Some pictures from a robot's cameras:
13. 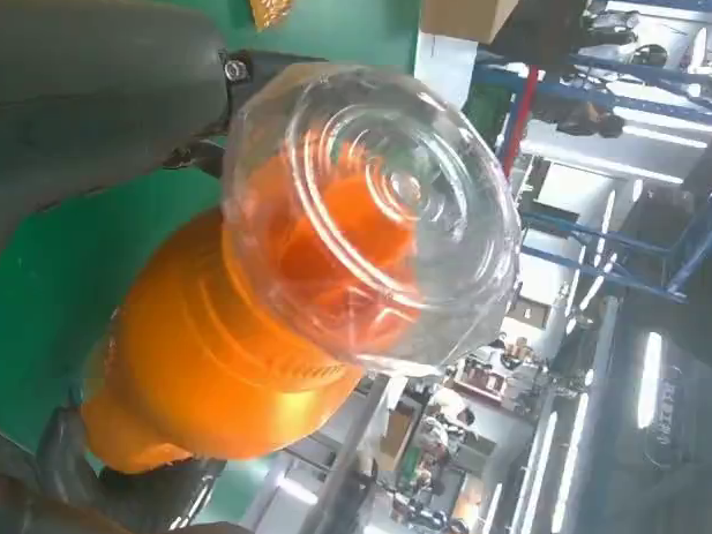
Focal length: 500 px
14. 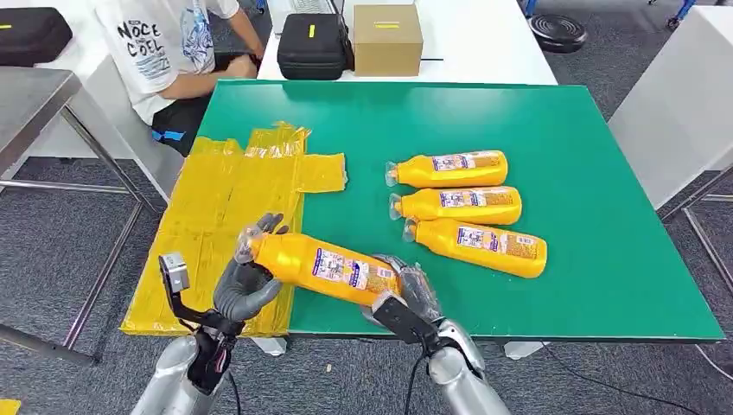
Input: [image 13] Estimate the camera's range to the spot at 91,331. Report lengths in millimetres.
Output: The depth is 373mm.
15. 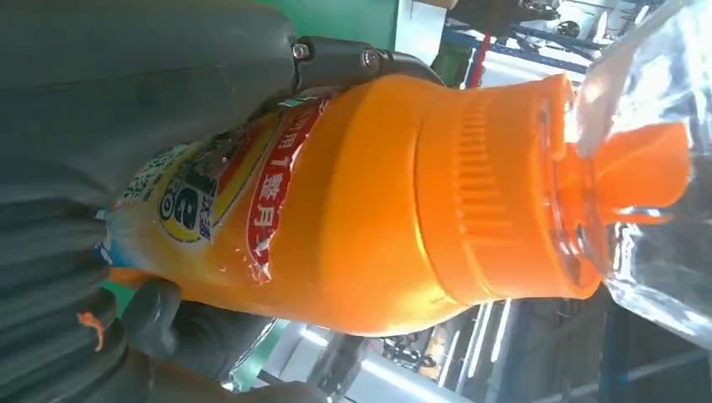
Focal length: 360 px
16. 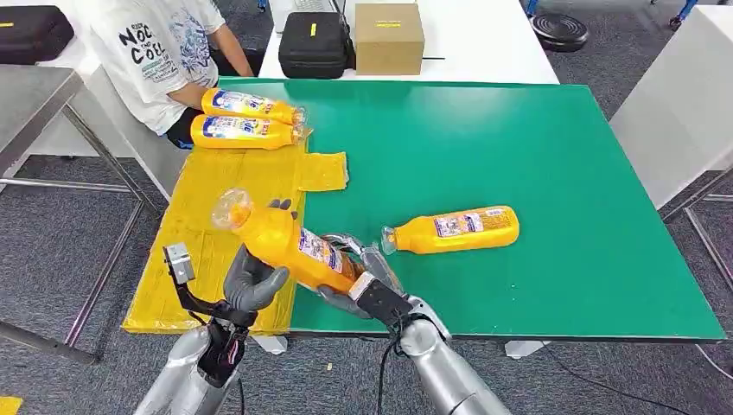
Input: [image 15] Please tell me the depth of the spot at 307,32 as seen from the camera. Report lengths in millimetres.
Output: Maybe 540mm.
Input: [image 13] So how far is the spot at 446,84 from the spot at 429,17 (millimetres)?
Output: I get 369mm.
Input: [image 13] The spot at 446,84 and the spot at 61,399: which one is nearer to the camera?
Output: The closer one is the spot at 61,399.
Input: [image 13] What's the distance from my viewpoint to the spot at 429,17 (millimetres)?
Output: Estimated at 861mm.
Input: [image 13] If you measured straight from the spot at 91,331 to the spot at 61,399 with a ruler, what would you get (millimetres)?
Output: roughly 57mm
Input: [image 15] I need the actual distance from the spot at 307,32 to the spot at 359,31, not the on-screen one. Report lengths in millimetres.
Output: They're about 209mm apart.
